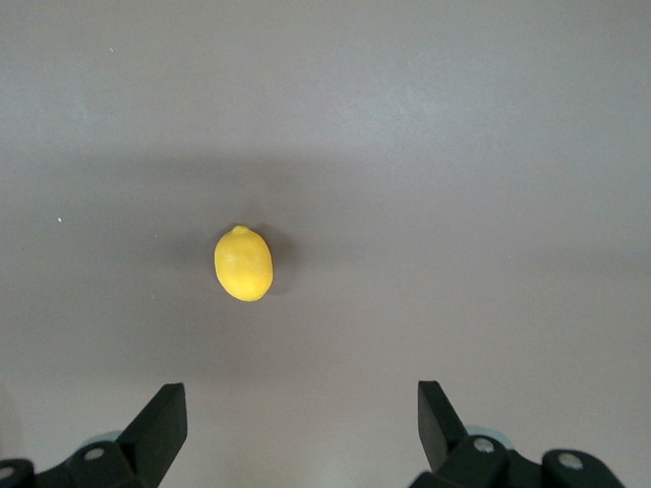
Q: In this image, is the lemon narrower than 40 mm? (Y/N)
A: N.
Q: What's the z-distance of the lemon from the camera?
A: 440 mm.
